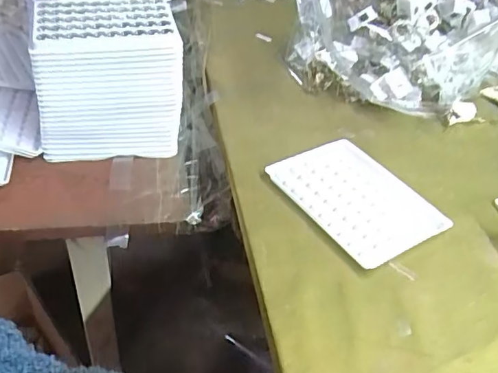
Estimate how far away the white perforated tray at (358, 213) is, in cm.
42.3
